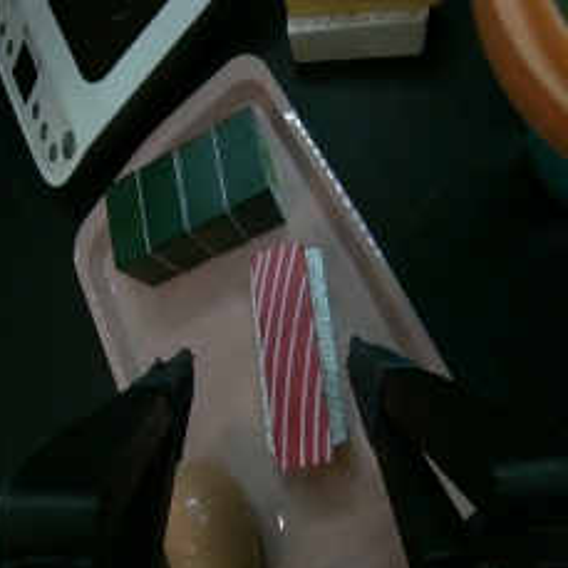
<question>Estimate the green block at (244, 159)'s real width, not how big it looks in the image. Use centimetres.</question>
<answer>2.2 cm</answer>
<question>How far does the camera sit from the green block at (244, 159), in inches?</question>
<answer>7.1 in</answer>
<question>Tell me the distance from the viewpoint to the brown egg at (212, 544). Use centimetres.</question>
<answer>16.2 cm</answer>
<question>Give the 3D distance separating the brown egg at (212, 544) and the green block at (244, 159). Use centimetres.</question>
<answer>12.8 cm</answer>
